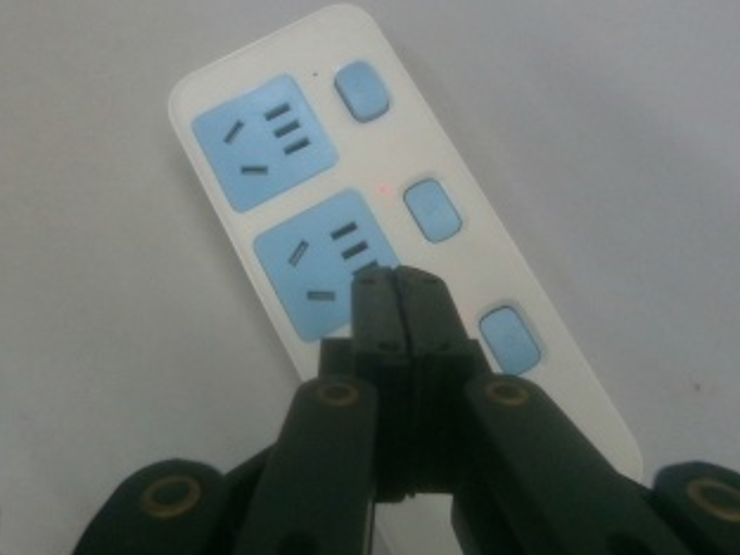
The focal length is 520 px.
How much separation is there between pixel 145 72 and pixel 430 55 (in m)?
0.106

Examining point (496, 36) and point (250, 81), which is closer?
point (250, 81)

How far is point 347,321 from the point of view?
0.465 ft

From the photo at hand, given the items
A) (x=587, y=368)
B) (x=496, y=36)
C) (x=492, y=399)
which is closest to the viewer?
(x=492, y=399)

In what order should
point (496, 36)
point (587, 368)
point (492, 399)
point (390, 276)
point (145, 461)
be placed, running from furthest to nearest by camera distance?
point (496, 36)
point (145, 461)
point (587, 368)
point (390, 276)
point (492, 399)

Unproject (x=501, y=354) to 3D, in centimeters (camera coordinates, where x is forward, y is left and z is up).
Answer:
(14.1, -3.5, -2.1)

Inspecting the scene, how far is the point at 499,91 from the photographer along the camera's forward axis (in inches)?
7.37

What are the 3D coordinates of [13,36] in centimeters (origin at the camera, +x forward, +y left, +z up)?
(18.9, 13.6, 9.2)

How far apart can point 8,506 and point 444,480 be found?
15.4cm

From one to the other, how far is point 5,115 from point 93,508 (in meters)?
0.144

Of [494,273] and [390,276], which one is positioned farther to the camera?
[494,273]

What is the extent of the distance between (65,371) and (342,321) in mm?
99

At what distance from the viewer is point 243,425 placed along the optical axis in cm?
16.5

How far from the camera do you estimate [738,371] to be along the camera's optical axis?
0.171 m

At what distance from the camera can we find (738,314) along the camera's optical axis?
0.174 metres

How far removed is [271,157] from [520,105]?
0.094 meters

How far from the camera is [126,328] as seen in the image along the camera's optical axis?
0.170 meters

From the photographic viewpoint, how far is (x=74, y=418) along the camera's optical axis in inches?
6.46

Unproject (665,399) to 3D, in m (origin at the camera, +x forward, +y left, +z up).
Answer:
(0.169, -0.095, -0.039)

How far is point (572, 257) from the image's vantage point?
177 mm

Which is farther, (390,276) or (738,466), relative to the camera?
(738,466)

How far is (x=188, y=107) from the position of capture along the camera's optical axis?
154mm
